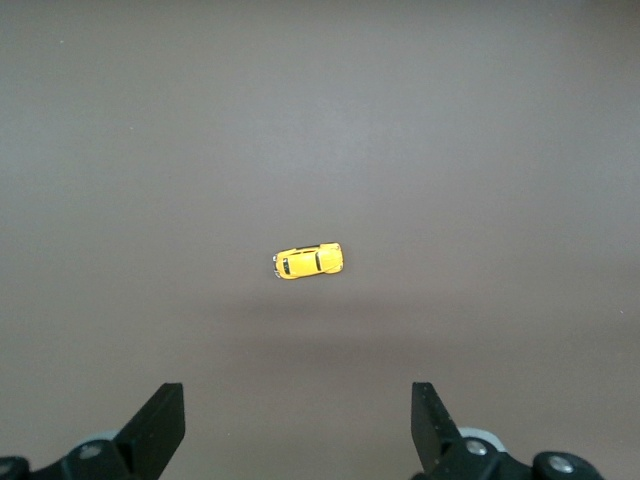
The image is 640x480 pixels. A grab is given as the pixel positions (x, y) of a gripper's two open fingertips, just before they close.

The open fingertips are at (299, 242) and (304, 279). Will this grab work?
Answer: Yes

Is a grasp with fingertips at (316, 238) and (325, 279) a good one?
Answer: Yes

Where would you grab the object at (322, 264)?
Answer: [[306, 241], [311, 278]]

